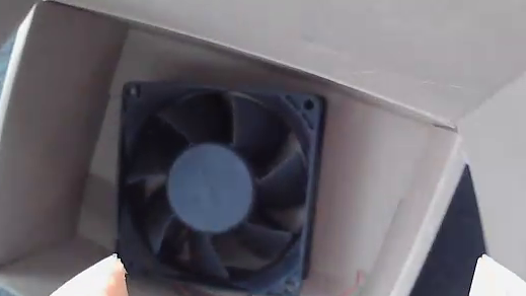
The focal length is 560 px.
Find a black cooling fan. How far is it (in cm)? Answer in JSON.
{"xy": [220, 164], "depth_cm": 25.0}
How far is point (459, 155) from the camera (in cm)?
17.7
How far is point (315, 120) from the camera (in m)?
0.24
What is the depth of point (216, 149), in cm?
24.9
